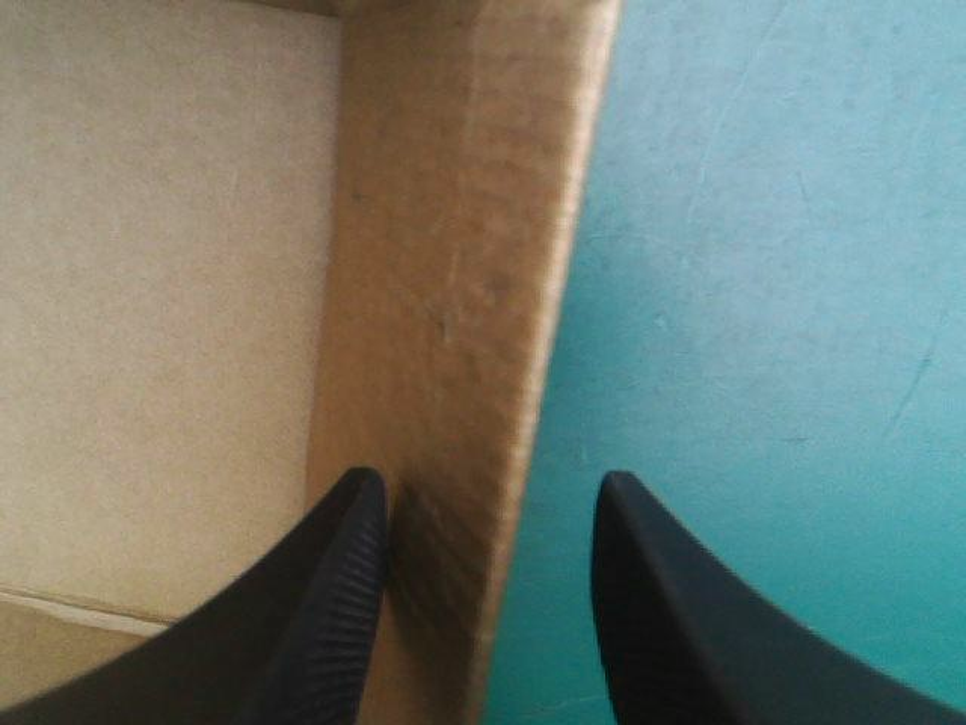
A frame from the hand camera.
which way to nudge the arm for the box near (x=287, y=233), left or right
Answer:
left
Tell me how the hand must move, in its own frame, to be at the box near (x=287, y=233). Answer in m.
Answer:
0.051 m left, then 0.029 m up, then 0.081 m forward
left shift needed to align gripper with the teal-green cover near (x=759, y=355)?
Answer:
no
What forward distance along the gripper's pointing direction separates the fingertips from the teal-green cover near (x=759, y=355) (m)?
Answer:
roughly 0.075 m
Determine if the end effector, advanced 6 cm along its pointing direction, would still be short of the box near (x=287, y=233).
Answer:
yes
